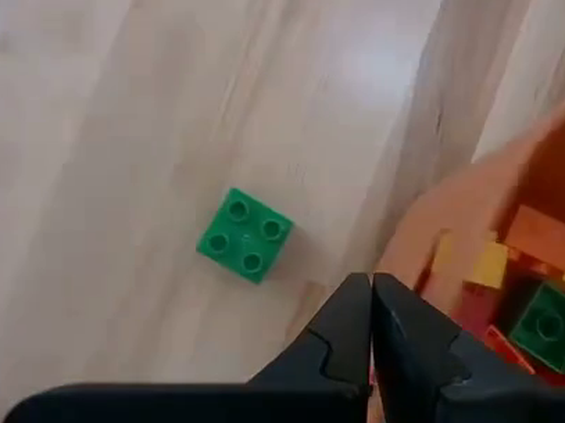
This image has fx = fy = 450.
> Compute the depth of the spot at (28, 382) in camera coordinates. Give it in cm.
21.4
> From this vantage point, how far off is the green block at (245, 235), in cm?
19.7
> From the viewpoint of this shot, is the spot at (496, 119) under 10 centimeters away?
No.
